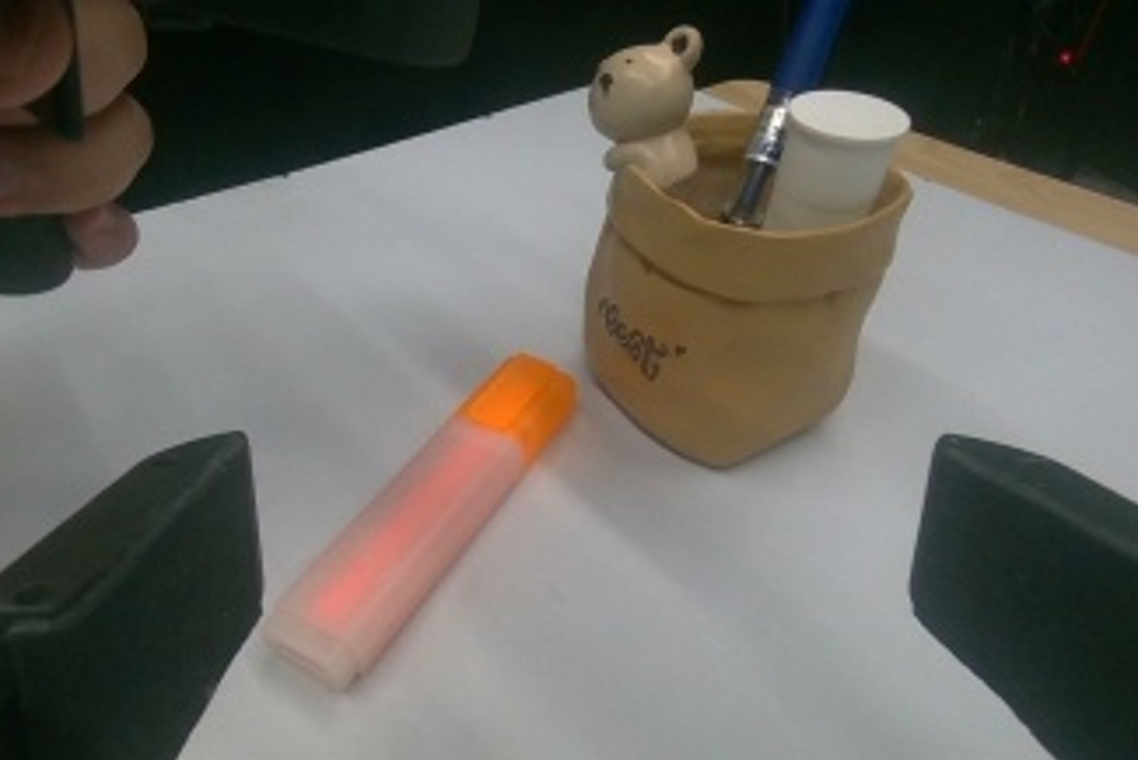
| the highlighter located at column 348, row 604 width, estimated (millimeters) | 26 |
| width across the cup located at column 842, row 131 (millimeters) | 24 |
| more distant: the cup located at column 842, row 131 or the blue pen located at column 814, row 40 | blue pen |
